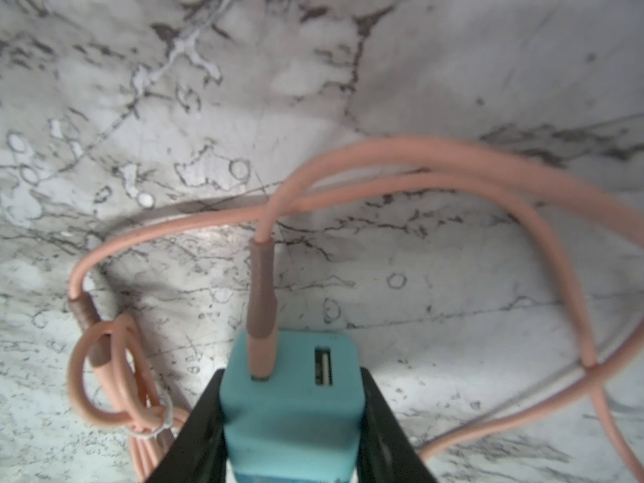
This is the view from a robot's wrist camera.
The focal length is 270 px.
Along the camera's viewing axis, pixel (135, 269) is 3 inches out.
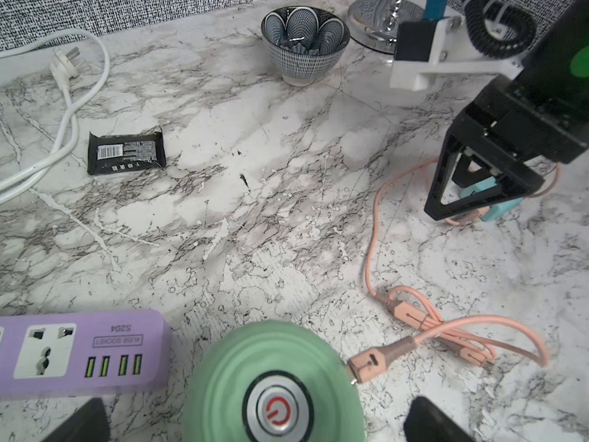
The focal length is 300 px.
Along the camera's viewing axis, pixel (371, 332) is 10 inches out.
